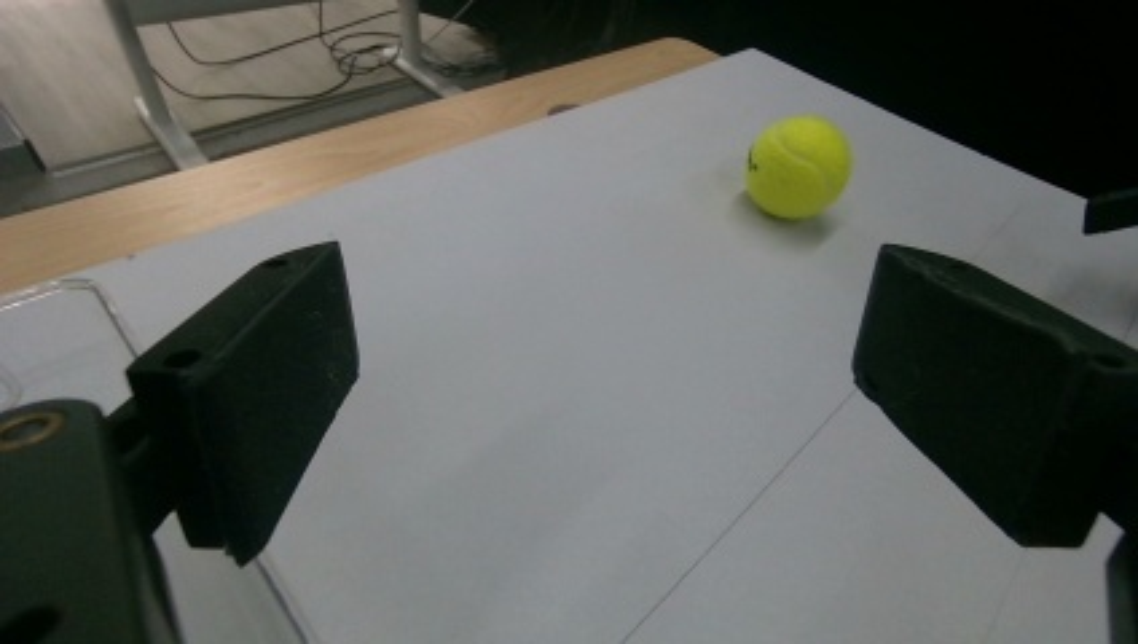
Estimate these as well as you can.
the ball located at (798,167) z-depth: 36.1 cm
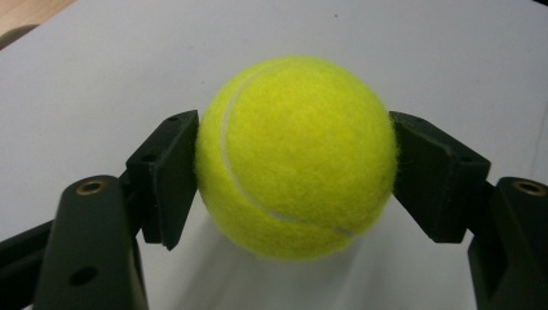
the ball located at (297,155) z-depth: 8.2 cm
